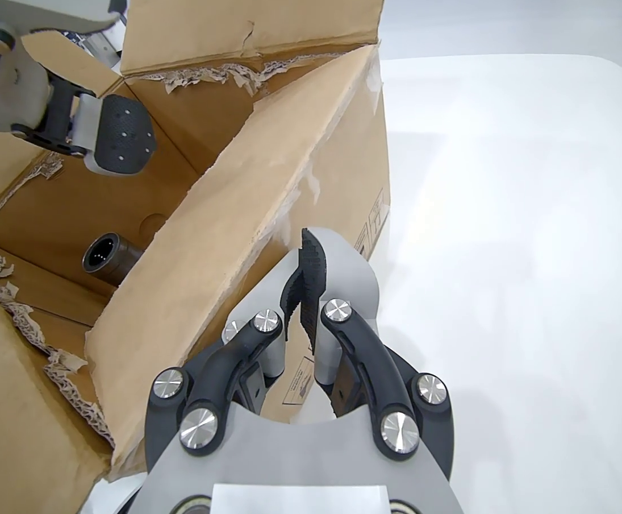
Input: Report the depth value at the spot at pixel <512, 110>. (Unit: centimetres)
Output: Depth: 30.0 centimetres.
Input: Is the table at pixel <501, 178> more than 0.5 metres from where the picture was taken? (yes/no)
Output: No
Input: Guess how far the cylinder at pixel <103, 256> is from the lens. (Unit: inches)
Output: Roughly 11.2 inches.
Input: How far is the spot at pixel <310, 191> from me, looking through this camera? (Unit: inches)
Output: Estimated at 5.4 inches.
